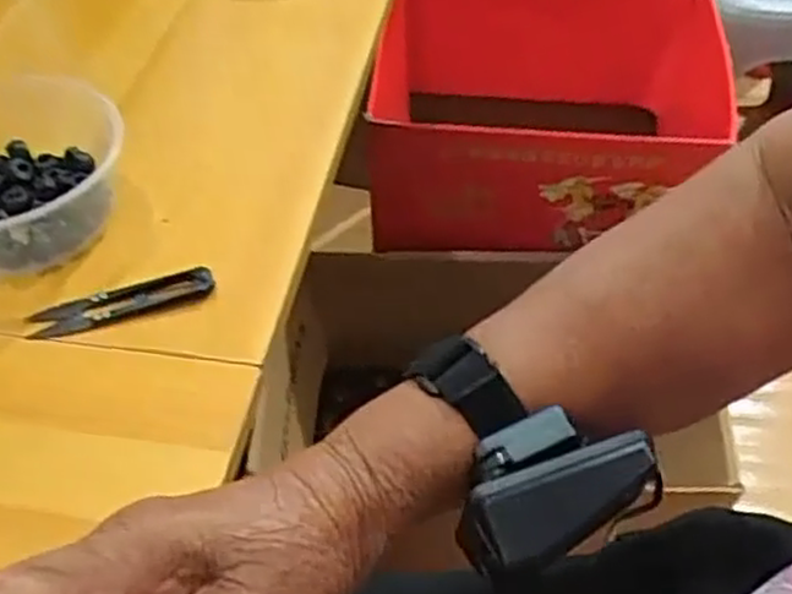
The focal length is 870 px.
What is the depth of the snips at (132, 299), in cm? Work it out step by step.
Opposite edges: (28, 330), (214, 279)
Actual size ~ 10.7 cm
Size in the image = sqrt((214 - 28)**2 + (330 - 279)**2) = 193 px
Depth = focal length * actual size / size in the image = 870 * 10.7 / 193 = 48.2 cm
